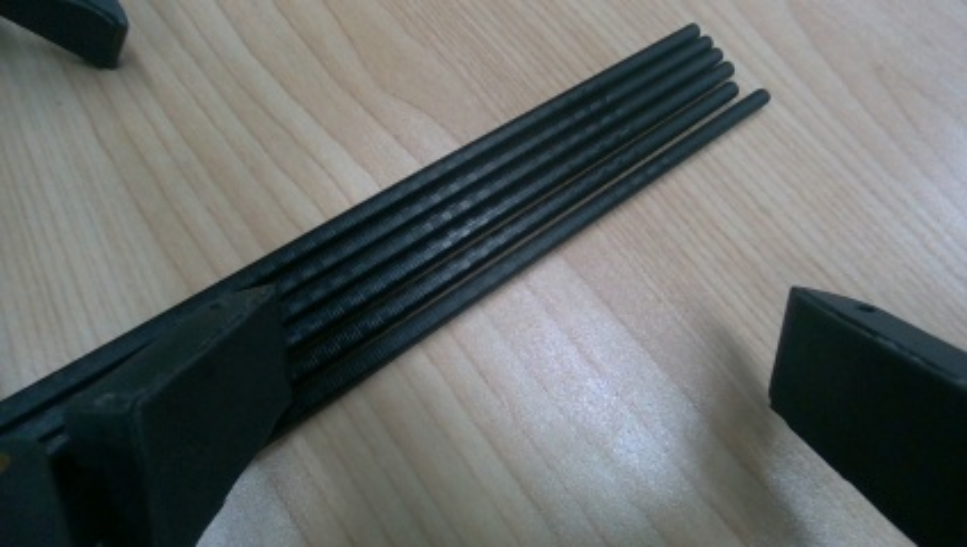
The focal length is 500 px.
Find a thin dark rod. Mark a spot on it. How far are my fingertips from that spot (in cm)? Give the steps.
Where the fingertips would meet: at (521, 301), depth ≈ 11.2 cm
Thin dark rod: at (334, 381), depth ≈ 9.8 cm
Forward = object depth − fingertip depth = 9.8 − 11.2 = -1.4 cm
Right of the fingertips ≈ -3.8 cm
Down from the fingertips ≈ 1.5 cm
Straight-line distance = √(forward² + right² + down²) = √((-1.4)² + (-3.8)² + 1.5²) = 4.3 cm
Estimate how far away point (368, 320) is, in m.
0.10
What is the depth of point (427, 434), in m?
0.10
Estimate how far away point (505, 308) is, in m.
0.11
